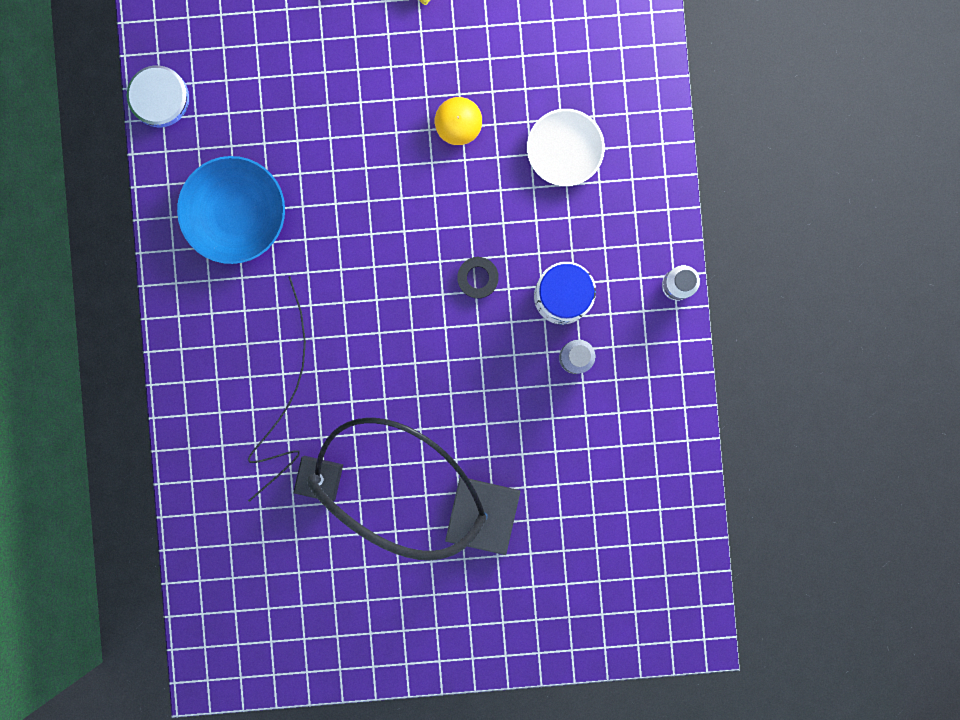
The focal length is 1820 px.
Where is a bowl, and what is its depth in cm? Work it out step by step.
Position in the image: (565, 147)
Edges: (527, 147), (603, 147)
Size in pixels = 603 - 527 = 76 px
Physical size: about 10.9 cm
Distance from the camera = focal length * physical size / size in pixels = 1820 * 10.9 / 76 = 261.0 cm
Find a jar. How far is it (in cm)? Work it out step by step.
Position in the image: (564, 293)
Edges: (542, 315), (586, 270)
Size in pixels = sqrt((586 - 542)^2 + (315 - 270)^2) = 63 px
Physical size: about 8.7 cm
Distance from the camera = focal length * physical size / size in pixels = 1820 * 8.7 / 63 = 251.3 cm
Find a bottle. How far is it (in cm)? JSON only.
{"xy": [680, 283], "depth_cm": 251.0}
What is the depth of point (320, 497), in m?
2.37
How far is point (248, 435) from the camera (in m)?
2.62
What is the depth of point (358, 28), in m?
2.63
